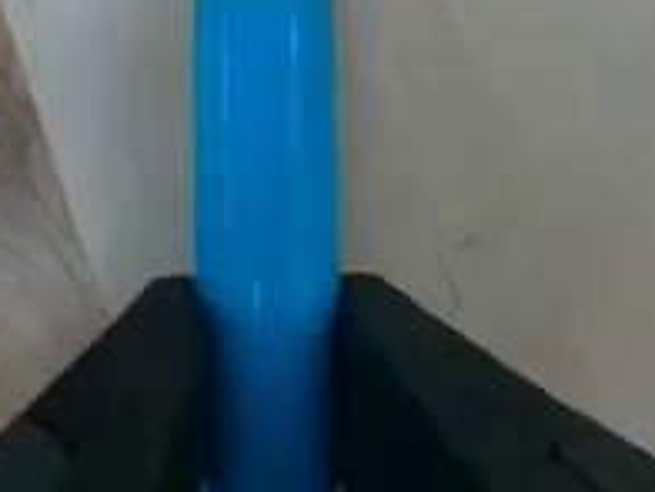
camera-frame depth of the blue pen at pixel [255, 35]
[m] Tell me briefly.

Maybe 0.101 m.

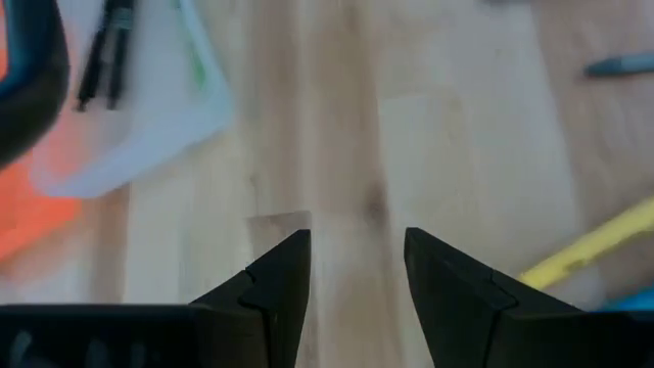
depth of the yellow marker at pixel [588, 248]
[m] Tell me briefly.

Maybe 0.143 m.

